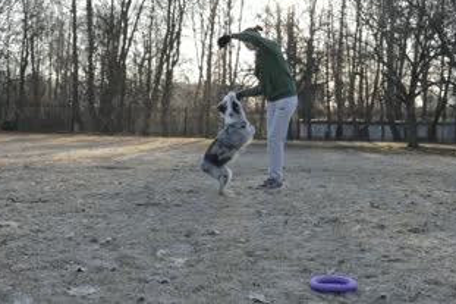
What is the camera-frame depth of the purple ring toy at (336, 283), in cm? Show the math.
Opposite edges: (309, 284), (358, 284)
Actual span across the line of sight ≈ 31.4 cm
Span in pixels = 358 − 309 = 49 px
Focal length ≈ 640 px
Depth = focal length × actual span ÷ span in pixels = 640 × 31.4 ÷ 49 = 410.1 cm
